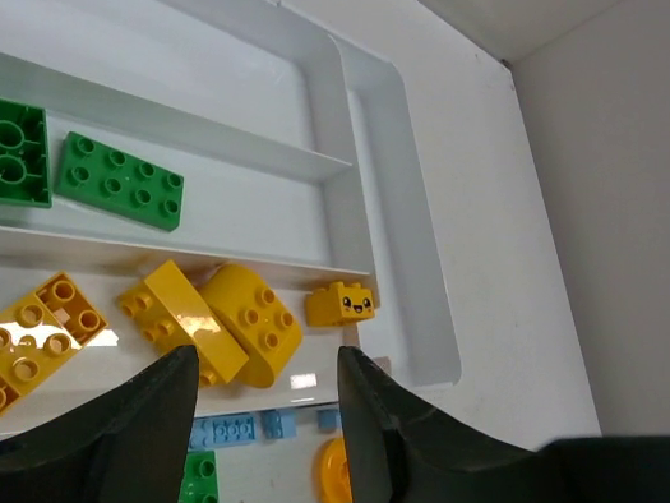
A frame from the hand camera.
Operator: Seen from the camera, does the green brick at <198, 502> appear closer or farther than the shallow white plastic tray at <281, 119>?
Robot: closer
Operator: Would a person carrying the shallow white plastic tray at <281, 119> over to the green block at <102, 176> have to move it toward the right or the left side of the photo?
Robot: left
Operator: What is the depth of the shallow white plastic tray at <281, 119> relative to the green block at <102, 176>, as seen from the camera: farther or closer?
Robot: farther
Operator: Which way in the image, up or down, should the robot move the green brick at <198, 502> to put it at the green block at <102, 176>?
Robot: up
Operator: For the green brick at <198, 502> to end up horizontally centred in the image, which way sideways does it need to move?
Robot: right
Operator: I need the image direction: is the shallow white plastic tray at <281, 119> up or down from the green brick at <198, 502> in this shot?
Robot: up
